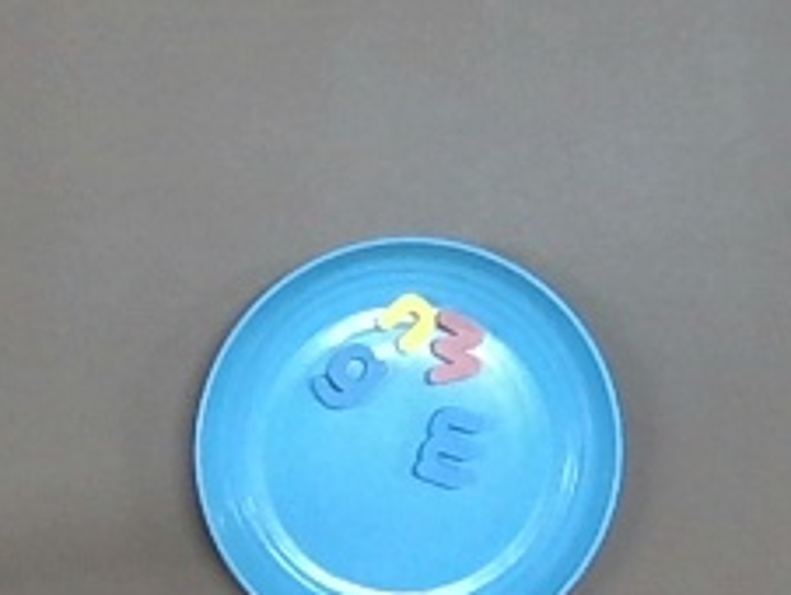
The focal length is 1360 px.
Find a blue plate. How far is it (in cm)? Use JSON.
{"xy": [316, 561], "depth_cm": 64.3}
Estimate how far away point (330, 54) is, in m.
0.639
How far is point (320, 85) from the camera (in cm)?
63.9
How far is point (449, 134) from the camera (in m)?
0.643
